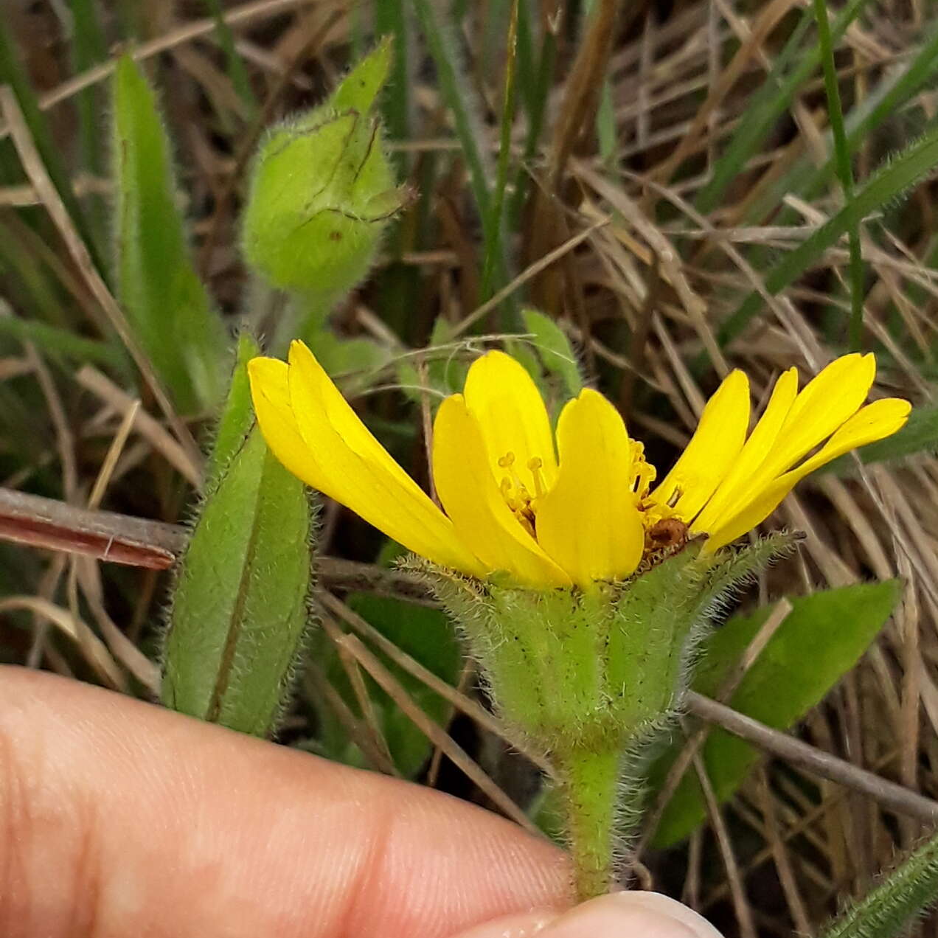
Is the lance-shaped leaf seen at <240, 582>'s width bigger than 0.9 inches? Return a boolean.
=> false
Could you tell me how long the hairy flower bud seen at <325, 190> is in the real world? Report lengths in inches. Digits only.
=> 0.9
Can you estimate how wide the yellow petal seen at <348, 457> actually is? Report lengths in inches. Digits only.
=> 0.2
What's the camera depth reading for the yellow petal seen at <348, 457>? Report lengths in inches. Digits only.
=> 5.4
Can u tell how long the yellow petal seen at <348, 457> is
Report lengths in inches. Digits only.
=> 0.9
Tell me how wide the hairy flower bud seen at <325, 190> is. Report lengths in inches. Digits only.
=> 0.5
